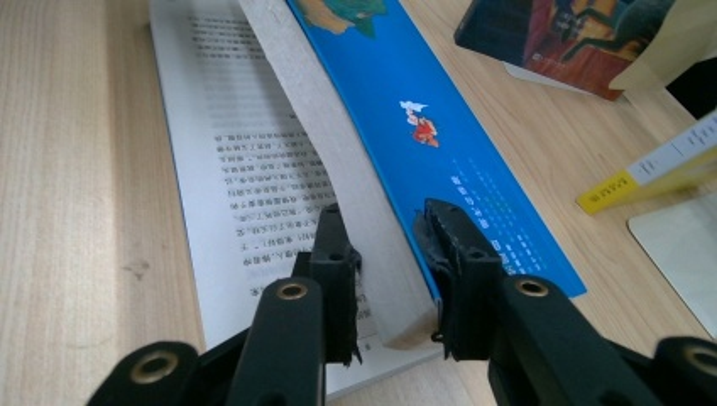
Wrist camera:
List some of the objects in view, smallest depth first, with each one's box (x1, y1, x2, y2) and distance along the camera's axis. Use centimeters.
1. open white book: [151, 0, 440, 398]; 16.8 cm
2. yellow and white book: [577, 110, 717, 215]; 19.6 cm
3. black object: [453, 0, 533, 66]; 30.4 cm

